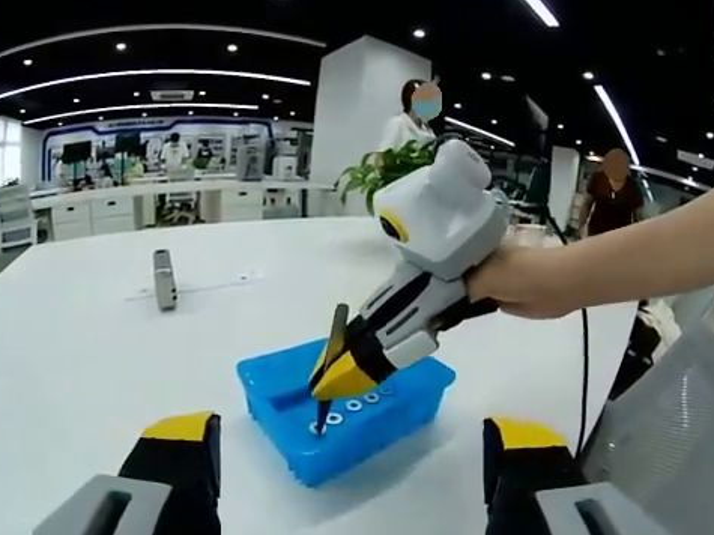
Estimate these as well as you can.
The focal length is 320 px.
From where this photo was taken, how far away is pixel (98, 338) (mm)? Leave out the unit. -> 316
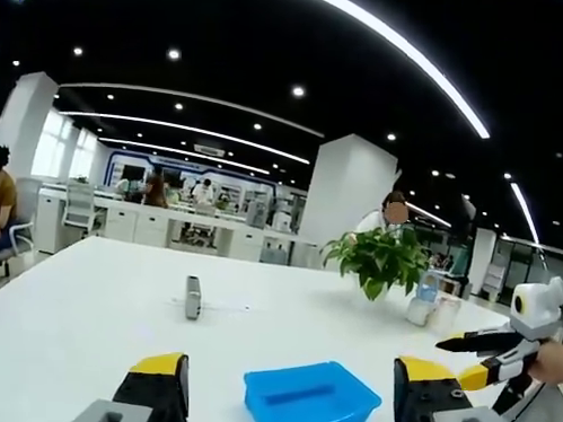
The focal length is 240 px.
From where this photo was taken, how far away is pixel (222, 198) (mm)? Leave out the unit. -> 5422
